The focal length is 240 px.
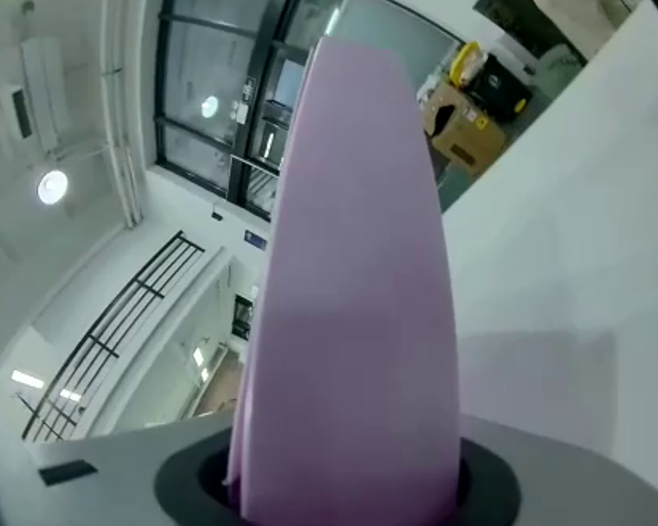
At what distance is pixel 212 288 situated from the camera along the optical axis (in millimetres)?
4504

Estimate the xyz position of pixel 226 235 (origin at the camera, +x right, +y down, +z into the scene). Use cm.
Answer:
(-192.9, -52.4, 435.4)

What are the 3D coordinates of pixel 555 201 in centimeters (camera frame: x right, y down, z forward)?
(24.4, -7.3, 19.8)

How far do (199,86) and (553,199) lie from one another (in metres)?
4.25

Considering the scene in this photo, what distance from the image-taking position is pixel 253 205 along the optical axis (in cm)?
410.0

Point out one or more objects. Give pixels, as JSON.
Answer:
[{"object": "folder", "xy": [353, 299]}]

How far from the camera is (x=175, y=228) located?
15.247 ft

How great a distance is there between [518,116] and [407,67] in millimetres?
1297

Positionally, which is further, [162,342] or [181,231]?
[181,231]

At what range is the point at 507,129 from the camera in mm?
1681

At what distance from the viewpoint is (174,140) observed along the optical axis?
142.21 inches

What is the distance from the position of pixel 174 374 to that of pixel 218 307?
6.860 feet

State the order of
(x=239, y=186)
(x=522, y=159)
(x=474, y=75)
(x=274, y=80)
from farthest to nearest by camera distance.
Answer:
(x=239, y=186)
(x=274, y=80)
(x=474, y=75)
(x=522, y=159)

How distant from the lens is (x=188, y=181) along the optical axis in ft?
13.04

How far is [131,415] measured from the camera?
2755 mm

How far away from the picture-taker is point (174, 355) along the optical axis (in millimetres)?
3914

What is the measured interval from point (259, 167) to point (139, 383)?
12.196 feet

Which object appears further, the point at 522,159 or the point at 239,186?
the point at 239,186
